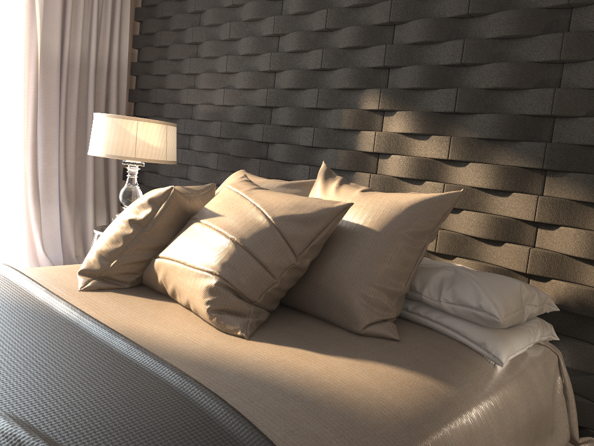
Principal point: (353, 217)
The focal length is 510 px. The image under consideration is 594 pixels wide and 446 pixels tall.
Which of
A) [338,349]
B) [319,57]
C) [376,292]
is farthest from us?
[319,57]

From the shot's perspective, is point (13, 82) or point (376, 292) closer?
point (376, 292)

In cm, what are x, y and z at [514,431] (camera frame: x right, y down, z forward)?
(44, 58, 138)

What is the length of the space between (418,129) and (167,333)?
1363 millimetres

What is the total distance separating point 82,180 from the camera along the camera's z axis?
12.3 ft

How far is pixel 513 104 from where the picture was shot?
2007 millimetres

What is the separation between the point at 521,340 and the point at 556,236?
18.6 inches

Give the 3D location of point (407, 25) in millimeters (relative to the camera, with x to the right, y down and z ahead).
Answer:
(247, -867, 2305)

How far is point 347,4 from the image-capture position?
2512 mm

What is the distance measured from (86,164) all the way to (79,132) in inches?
10.1

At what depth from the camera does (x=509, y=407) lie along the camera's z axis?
1398 mm

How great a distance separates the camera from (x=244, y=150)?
9.86ft

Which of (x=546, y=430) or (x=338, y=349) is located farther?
(x=546, y=430)

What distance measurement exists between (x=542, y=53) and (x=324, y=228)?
1.08 m

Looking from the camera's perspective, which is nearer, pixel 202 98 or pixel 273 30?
pixel 273 30

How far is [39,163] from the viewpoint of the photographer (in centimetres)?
347

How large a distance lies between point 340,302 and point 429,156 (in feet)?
3.04

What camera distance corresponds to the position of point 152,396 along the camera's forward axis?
0.99 meters

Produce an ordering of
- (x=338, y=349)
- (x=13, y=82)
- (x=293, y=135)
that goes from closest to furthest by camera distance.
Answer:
(x=338, y=349) → (x=293, y=135) → (x=13, y=82)

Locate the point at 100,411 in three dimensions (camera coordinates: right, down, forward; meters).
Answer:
(-0.45, 0.35, 0.92)

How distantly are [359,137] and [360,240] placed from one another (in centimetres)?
99

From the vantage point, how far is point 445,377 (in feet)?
4.48

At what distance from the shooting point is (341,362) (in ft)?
4.32
